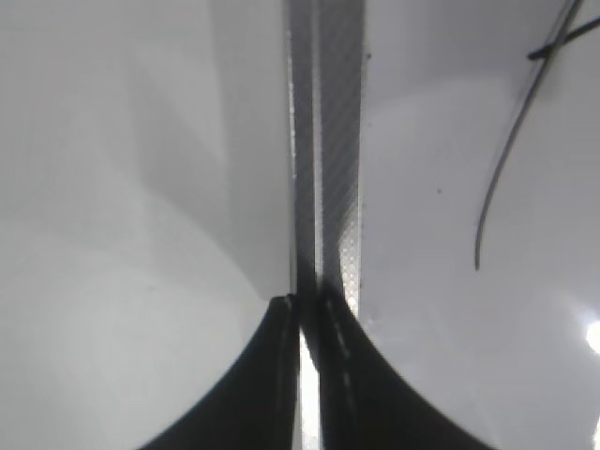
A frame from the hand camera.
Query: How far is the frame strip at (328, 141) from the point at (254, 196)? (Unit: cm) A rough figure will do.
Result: Best guess: 4 cm.
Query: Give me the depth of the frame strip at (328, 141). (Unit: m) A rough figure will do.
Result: It's 0.09 m away.
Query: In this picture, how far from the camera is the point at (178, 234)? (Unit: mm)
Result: About 127 mm.
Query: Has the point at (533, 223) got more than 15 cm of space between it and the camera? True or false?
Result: false
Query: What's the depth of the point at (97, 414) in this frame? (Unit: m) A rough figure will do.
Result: 0.15 m.
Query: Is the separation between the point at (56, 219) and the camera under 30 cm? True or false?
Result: true
